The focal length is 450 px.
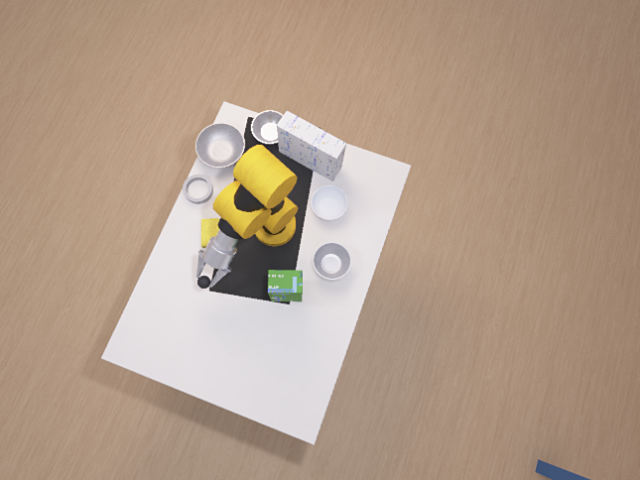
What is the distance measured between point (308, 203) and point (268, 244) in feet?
0.65

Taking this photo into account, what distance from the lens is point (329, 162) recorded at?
4.688 ft

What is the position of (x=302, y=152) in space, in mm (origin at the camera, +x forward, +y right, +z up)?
(1476, -59, 285)

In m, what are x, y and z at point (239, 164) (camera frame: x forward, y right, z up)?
(1.076, -0.192, 0.181)

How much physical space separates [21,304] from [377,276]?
1711 mm

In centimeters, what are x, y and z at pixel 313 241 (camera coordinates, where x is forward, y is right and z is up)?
(149.1, -2.3, -0.5)

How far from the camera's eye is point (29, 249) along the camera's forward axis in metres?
2.17

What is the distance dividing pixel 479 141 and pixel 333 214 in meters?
1.28

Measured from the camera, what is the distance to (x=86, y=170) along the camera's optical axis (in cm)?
229.6

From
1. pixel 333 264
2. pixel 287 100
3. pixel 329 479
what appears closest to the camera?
pixel 333 264

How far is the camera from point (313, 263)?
1.42m

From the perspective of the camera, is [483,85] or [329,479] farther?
[483,85]

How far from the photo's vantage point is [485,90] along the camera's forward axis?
2509 mm

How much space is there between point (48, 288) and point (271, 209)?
4.960 feet

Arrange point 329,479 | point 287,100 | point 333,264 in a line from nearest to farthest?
1. point 333,264
2. point 329,479
3. point 287,100

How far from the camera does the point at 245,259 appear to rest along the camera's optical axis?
146.5 cm

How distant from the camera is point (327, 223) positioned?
1510 millimetres

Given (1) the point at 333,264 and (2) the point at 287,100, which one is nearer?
(1) the point at 333,264

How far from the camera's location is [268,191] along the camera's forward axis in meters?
1.06

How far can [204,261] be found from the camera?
4.145 feet

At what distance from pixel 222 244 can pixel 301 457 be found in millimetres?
1206

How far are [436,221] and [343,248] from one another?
39.06 inches
